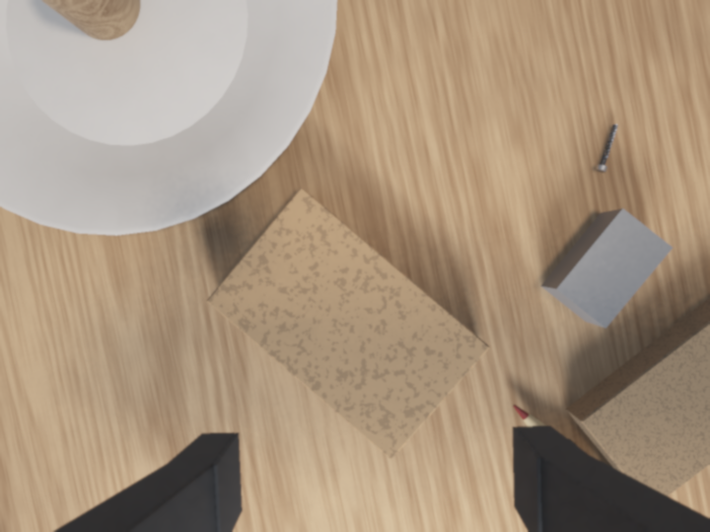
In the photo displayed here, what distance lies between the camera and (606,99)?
0.854 ft

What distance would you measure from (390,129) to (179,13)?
5.20 inches

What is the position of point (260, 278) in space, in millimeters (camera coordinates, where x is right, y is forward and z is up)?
(-48, 246, -6)

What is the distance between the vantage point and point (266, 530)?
27.4 centimetres

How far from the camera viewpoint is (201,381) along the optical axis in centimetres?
27.4

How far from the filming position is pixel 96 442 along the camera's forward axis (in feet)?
0.911

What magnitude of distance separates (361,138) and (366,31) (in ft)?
0.192

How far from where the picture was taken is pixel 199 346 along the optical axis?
274 millimetres

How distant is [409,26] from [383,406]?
0.667 ft

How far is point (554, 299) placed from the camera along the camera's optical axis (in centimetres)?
26.4

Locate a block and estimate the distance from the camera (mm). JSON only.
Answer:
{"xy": [606, 267], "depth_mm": 239}

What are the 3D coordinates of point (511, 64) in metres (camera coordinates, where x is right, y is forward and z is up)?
(0.085, 0.262, 0.109)

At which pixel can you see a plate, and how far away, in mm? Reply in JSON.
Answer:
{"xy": [152, 107], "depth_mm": 267}

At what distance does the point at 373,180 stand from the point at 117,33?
6.30 inches

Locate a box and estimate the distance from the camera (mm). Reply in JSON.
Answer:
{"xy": [347, 323], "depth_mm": 244}

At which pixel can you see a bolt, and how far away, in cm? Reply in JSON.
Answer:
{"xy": [606, 151], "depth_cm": 25.7}

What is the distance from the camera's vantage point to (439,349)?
243 mm

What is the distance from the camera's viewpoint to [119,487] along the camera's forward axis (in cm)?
27.8
